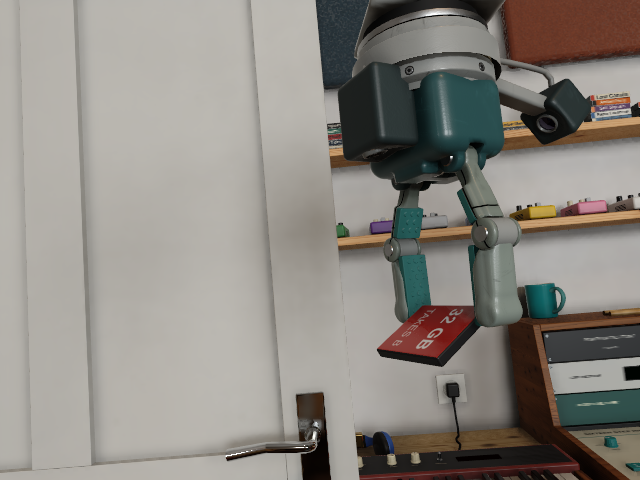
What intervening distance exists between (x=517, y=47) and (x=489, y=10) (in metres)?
1.403

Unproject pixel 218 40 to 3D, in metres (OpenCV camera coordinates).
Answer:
(-0.166, -0.326, 0.774)

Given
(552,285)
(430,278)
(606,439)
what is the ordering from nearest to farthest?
(606,439)
(552,285)
(430,278)

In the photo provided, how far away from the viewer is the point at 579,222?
4.080 feet

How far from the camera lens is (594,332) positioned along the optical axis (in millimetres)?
1178

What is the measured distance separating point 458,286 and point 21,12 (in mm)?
1231

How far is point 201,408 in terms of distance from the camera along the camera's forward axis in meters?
0.719

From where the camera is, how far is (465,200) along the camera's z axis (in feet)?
0.656

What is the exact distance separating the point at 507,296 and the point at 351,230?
4.188 feet

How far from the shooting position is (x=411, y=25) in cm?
20.3

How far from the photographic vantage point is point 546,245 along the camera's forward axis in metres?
1.423

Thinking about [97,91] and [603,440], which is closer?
[97,91]

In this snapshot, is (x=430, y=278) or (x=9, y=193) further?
(x=430, y=278)

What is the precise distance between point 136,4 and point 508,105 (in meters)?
0.737

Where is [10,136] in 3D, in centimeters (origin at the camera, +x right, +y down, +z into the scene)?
(-50.4, -16.8, 77.0)

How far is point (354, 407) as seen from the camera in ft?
4.650

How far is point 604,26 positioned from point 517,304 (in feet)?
5.239

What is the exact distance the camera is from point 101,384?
727 millimetres

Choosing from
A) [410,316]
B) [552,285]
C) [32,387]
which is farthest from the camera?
[552,285]

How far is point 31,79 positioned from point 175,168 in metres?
0.276

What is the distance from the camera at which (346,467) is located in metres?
0.691

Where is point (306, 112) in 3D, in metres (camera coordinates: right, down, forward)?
(-0.021, -0.200, 0.743)
